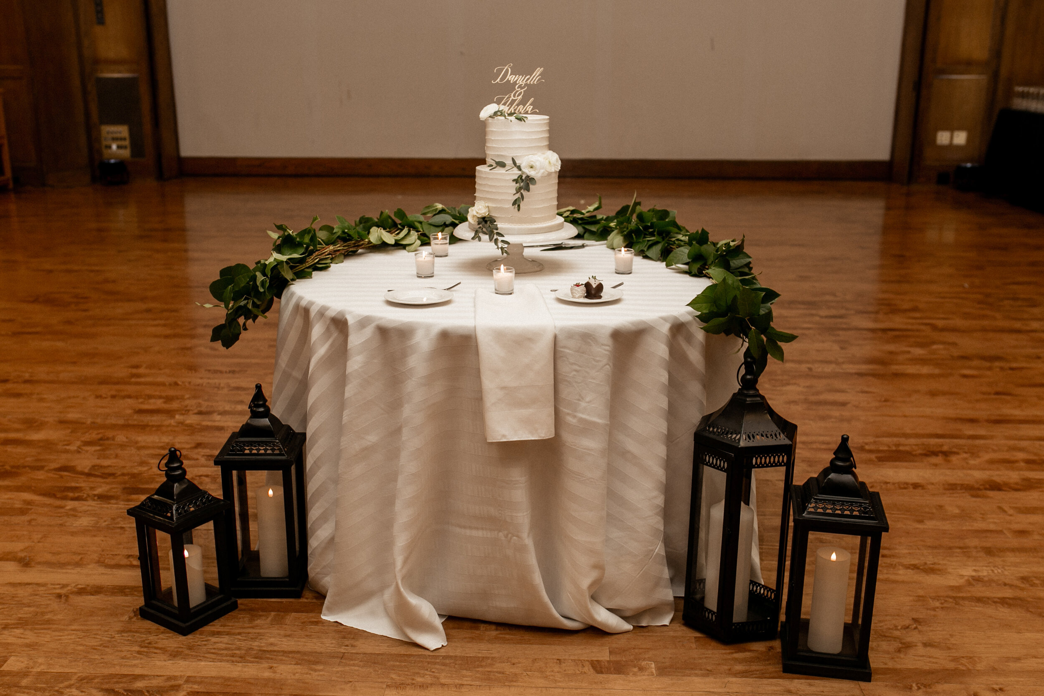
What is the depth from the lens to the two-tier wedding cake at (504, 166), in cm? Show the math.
Opposite edges: (498, 104), (506, 234)
Real span across the view ≈ 31.0 cm
Span in pixels = √((506 - 498)² + (234 - 104)²) = 130 px
Focal length ≈ 920 px
Distance from the camera = focal length · real span / span in pixels = 920 · 31.0 / 130 = 219.4 cm
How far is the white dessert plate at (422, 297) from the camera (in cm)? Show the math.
Opposite edges: (384, 298), (453, 295)
Real span across the view ≈ 14.9 cm
Span in pixels = √((453 - 384)² + (298 - 295)²) = 69 px
Distance from the camera = focal length · real span / span in pixels = 920 · 14.9 / 69 = 198.7 cm
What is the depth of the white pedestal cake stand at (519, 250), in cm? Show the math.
Opposite edges: (453, 232), (576, 234)
Real span across the view ≈ 31.2 cm
Span in pixels = √((576 - 453)² + (234 - 232)²) = 123 px
Distance from the camera = focal length · real span / span in pixels = 920 · 31.2 / 123 = 233.4 cm
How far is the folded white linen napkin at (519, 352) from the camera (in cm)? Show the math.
Opposite edges: (515, 286), (529, 439)
Real span across the view ≈ 30.5 cm
Span in pixels = √((529 - 515)² + (439 - 286)²) = 154 px
Distance from the camera = focal length · real span / span in pixels = 920 · 30.5 / 154 = 182.2 cm
